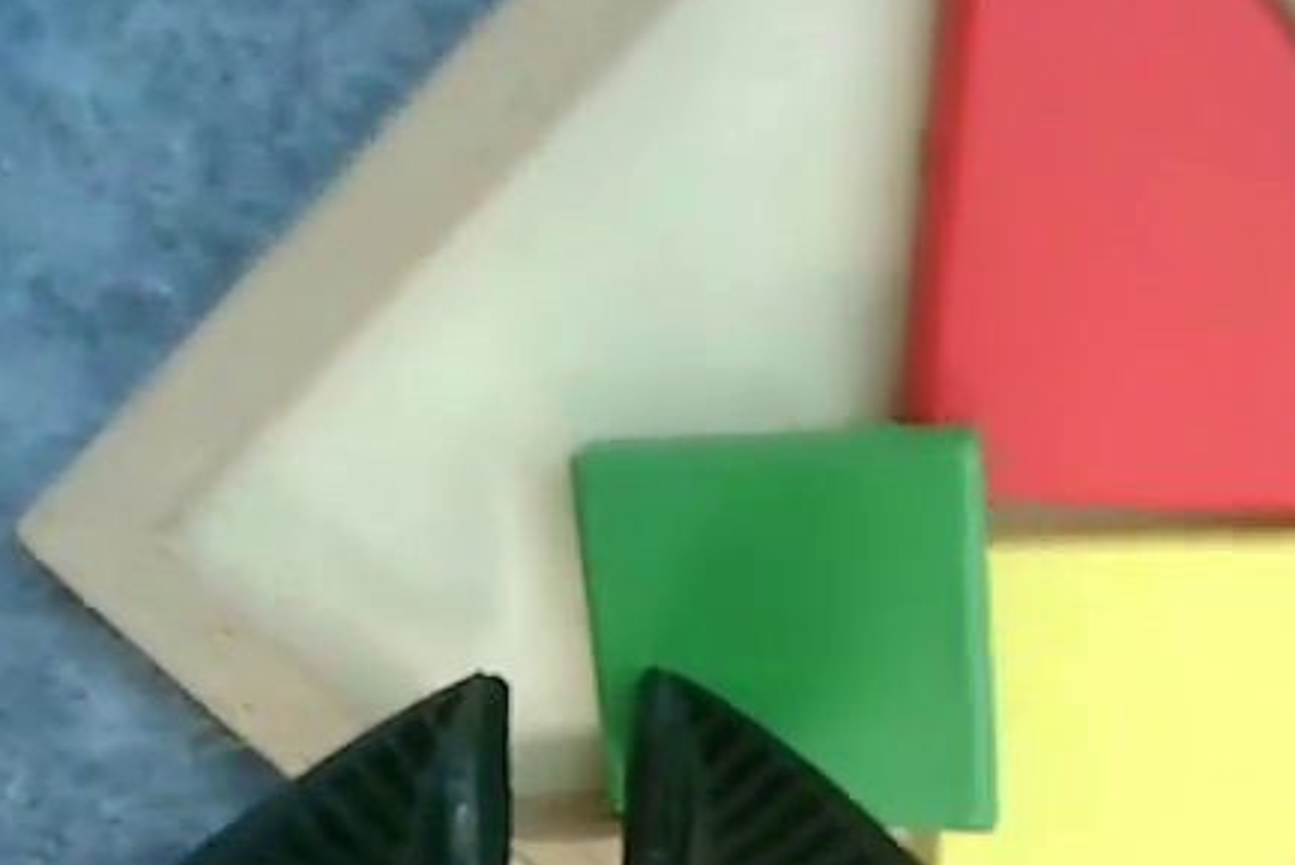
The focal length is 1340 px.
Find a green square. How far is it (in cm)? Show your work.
Location: (797, 570)
Endpoints: (593, 644), (985, 624)
Size in the image = sqrt((985 - 593)**2 + (644 - 624)**2) = 393 px
True size ~ 3.5 cm
Depth = focal length * true size / size in the image = 1340 * 3.5 / 393 = 11.9 cm
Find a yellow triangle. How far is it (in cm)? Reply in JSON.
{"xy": [1215, 701], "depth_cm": 12.5}
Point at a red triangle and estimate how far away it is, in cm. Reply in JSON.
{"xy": [1191, 300], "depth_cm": 11.7}
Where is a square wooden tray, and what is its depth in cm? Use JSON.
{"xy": [399, 381], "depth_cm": 12.4}
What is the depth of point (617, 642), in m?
0.124
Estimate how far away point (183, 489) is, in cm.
12.0
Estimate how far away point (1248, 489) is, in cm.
12.1
